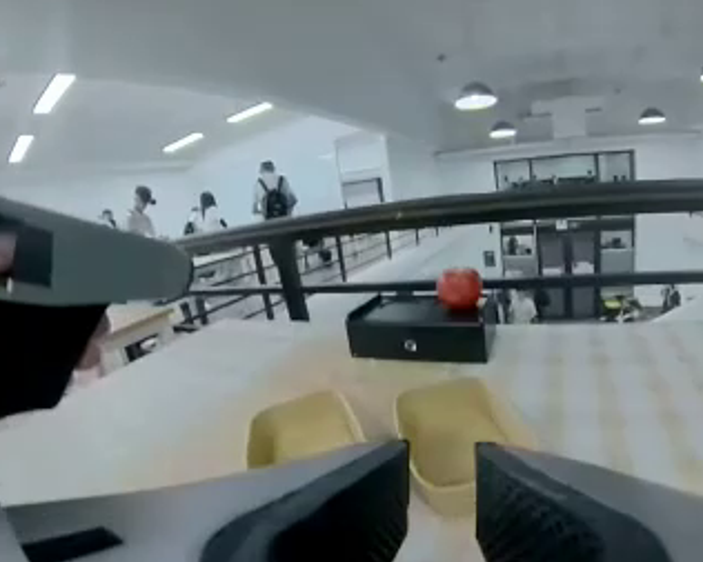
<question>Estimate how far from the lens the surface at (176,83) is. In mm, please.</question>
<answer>Close to 2399 millimetres.</answer>
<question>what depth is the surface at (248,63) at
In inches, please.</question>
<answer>Its depth is about 111.3 inches.</answer>
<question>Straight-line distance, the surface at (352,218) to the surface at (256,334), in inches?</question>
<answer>About 14.8 inches apart.</answer>
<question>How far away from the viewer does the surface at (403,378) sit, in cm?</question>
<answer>47.7 centimetres or so.</answer>
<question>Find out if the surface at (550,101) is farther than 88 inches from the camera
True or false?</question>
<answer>true</answer>
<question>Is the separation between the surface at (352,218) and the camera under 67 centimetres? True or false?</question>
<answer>false</answer>
